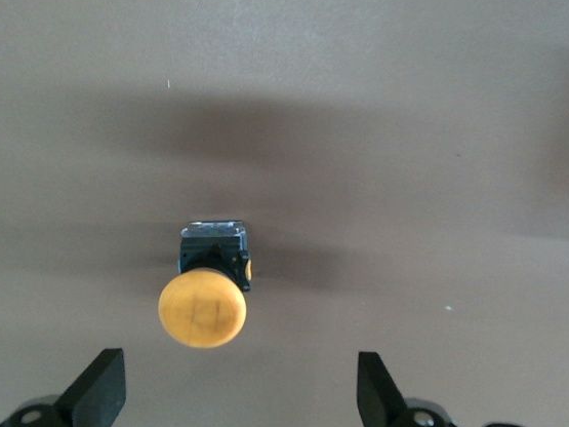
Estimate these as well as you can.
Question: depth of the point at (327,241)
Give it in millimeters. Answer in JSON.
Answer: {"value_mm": 251}

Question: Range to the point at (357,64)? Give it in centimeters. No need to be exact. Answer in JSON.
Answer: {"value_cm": 22}

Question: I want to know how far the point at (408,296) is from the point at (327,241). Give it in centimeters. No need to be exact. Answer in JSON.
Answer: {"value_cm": 7}

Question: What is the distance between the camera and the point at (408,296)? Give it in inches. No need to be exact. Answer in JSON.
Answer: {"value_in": 11}

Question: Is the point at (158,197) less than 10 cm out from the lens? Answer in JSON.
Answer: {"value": false}

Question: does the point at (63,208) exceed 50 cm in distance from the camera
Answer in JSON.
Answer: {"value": false}

